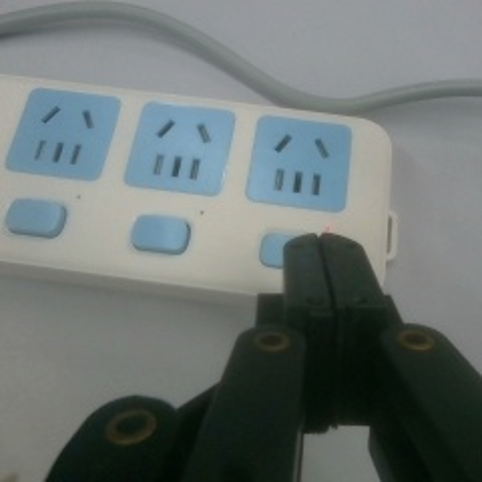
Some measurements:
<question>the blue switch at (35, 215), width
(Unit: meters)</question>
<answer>0.012</answer>
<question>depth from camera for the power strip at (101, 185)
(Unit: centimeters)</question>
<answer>14.9</answer>
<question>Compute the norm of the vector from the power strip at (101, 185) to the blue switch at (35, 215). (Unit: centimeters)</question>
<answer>2.3</answer>
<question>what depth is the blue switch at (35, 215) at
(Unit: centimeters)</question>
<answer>14.3</answer>
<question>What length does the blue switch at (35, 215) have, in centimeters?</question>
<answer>1.9</answer>
